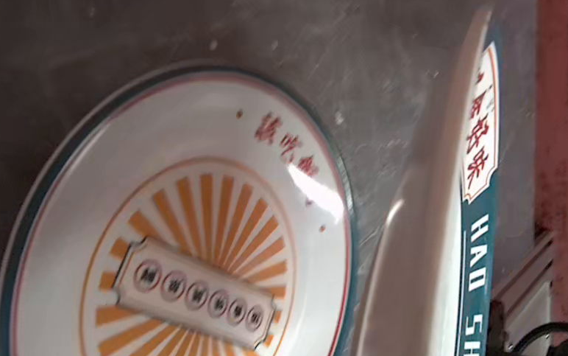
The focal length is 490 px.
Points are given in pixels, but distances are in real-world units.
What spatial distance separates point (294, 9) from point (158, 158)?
11.1 cm

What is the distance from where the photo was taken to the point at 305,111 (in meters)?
0.25

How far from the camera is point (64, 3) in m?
0.18

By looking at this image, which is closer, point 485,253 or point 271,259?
point 485,253

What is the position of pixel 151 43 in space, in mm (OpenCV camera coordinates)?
(-51, -49, 209)

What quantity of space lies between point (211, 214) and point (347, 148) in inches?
4.37

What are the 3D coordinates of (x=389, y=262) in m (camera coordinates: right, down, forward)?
(0.019, 0.014, 0.086)

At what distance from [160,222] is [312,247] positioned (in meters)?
0.09

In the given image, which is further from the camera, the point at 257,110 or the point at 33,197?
the point at 257,110

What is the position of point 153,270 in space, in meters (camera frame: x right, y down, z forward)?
(-0.051, 0.035, 0.207)

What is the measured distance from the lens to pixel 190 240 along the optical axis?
0.22m

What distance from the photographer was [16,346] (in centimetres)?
16.7

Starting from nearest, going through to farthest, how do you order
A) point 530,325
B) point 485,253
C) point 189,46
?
1. point 485,253
2. point 189,46
3. point 530,325

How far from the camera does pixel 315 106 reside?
11.09 inches

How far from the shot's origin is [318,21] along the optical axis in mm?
280

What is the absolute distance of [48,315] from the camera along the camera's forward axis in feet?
0.58

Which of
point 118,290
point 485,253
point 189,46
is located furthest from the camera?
point 189,46

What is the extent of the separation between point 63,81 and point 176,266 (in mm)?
78

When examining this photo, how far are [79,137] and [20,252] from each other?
3.9 centimetres

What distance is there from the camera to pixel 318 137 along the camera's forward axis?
261 mm

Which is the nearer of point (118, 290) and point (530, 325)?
point (118, 290)

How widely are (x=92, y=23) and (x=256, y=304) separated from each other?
0.441ft

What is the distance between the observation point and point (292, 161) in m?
0.26
